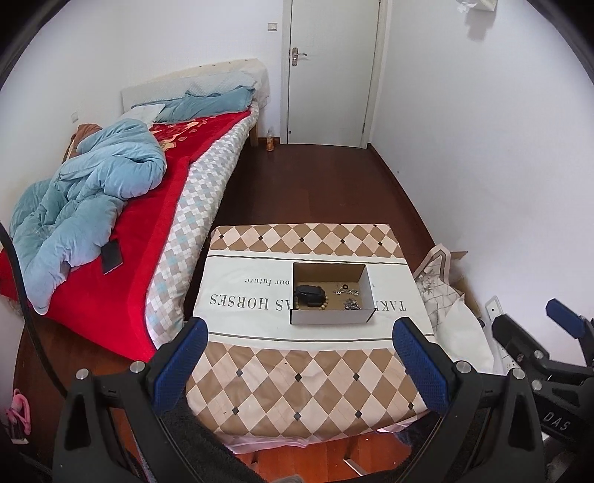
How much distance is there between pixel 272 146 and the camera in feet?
6.821

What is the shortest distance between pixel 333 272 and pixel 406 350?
1.470 feet

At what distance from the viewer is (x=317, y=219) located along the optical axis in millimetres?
1411

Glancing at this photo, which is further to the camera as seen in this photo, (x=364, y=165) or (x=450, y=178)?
(x=364, y=165)

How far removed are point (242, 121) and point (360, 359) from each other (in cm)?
156.0

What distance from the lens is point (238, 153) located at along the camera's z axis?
3.868 feet

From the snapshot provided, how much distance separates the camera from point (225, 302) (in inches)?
20.24

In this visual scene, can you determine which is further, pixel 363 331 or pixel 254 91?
pixel 254 91

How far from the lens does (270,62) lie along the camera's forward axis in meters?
1.526

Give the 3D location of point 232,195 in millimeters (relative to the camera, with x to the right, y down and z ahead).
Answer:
(-476, -407, 1553)

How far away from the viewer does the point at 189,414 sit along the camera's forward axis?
0.319m

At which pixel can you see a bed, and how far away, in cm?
(178,208), 69.9 cm

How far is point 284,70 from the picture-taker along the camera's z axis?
1592 mm

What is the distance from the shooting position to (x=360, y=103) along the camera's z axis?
1857 mm

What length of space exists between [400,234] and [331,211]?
0.477 m

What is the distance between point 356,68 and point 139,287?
91.29 inches

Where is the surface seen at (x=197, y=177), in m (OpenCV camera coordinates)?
(-0.414, -0.303, 0.832)

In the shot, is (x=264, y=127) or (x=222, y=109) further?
(x=264, y=127)

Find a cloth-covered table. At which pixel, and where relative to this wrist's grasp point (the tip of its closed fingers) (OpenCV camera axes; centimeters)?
(304, 375), offset (1.3, 21.4, 27.9)

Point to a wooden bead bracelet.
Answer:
[324,304]
